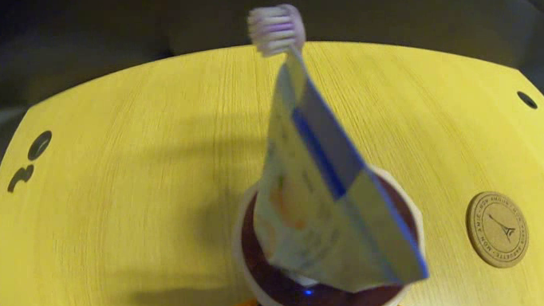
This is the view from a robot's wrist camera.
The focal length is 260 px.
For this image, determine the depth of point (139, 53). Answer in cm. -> ~29.1 centimeters
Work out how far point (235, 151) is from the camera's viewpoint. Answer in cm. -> ~21.4 centimeters
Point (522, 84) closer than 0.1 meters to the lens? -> no
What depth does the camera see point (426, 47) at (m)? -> ~0.345 meters
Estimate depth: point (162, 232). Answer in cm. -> ~17.1 centimeters
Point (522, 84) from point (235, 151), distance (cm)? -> ~59.4 centimeters
